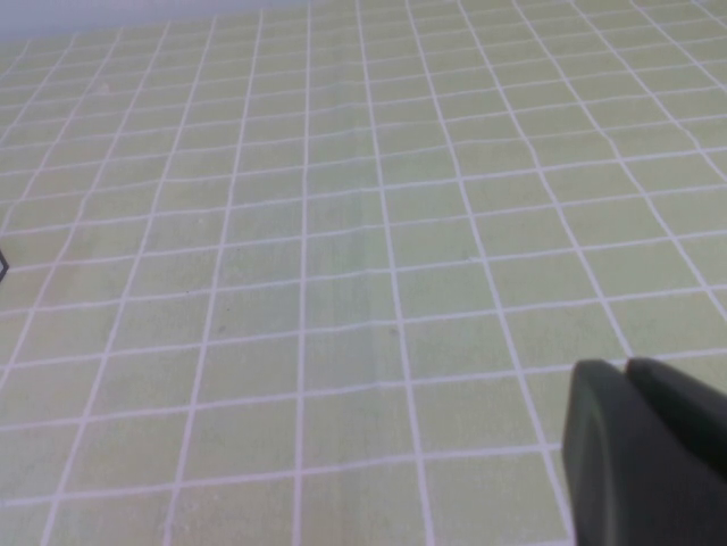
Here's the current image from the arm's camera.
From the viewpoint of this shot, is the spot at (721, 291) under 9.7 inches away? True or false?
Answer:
false
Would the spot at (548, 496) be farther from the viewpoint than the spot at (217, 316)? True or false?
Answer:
false
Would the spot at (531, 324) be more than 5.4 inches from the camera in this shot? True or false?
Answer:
true
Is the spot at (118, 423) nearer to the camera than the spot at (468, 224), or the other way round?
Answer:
the spot at (118, 423)
